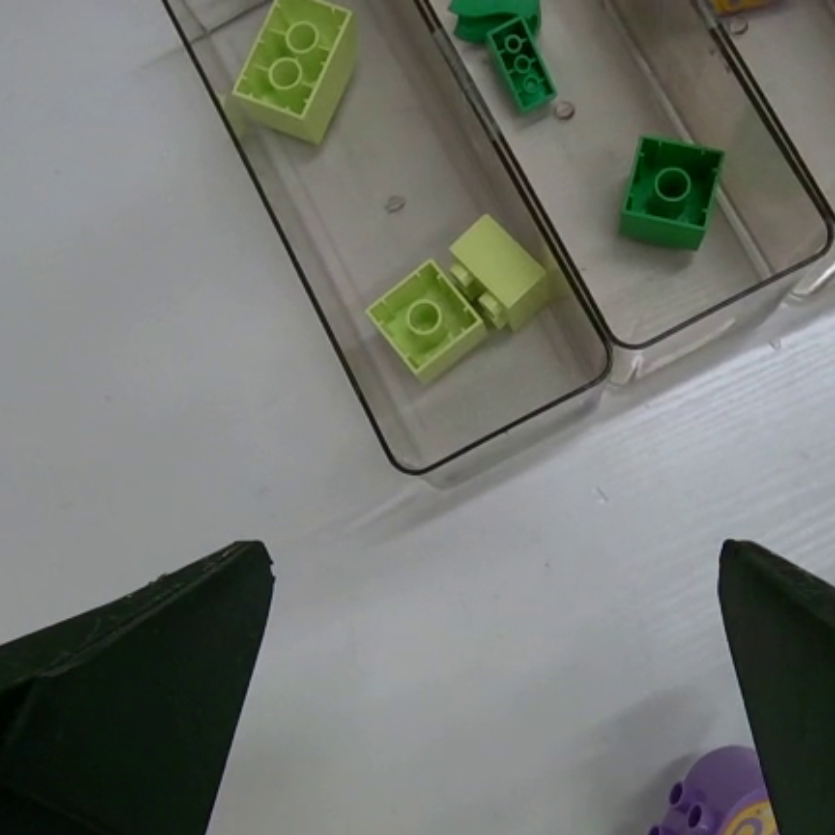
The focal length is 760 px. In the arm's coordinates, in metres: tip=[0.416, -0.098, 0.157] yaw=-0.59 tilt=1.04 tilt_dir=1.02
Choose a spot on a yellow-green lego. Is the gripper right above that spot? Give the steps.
Yellow-green lego: pixel (294, 76)
Spot straight below the gripper: (529, 572)
Error right in the image ≈ -0.089 m
Error up in the image ≈ 0.196 m
Image right, in the arm's axes = (cos(yaw), sin(yaw)) = (cos(-0.59), sin(-0.59)) = (0.831, -0.556)
Image up, in the arm's axes = (-sin(yaw), cos(yaw)) = (0.556, 0.831)
Move = error right * image right + error up * image up = -0.089 * (0.831, -0.556) + 0.196 * (0.556, 0.831) = (0.035, 0.212) m
Target = tip + move = (0.416, -0.098) + (0.035, 0.212) = (0.451, 0.114) m
Distance to move = sqrt(0.035^2 + 0.212^2) = 0.215 m
Lined up (within 0.02 m)? 0.215 >= 0.02, so no
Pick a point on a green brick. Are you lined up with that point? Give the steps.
Green brick: pixel (673, 184)
Spot straight below the gripper: (529, 572)
Error right in the image ≈ 0.058 m
Error up in the image ≈ 0.142 m
Image right, in the arm's axes = (cos(yaw), sin(yaw)) = (cos(-0.59), sin(-0.59)) = (0.831, -0.556)
Image up, in the arm's axes = (-sin(yaw), cos(yaw)) = (0.556, 0.831)
Move = error right * image right + error up * image up = 0.058 * (0.831, -0.556) + 0.142 * (0.556, 0.831) = (0.127, 0.086) m
Target = tip + move = (0.416, -0.098) + (0.127, 0.086) = (0.543, -0.012) m
Distance to move = sqrt(0.127^2 + 0.086^2) = 0.153 m
Lined up (within 0.02 m)? 0.153 >= 0.02, so no
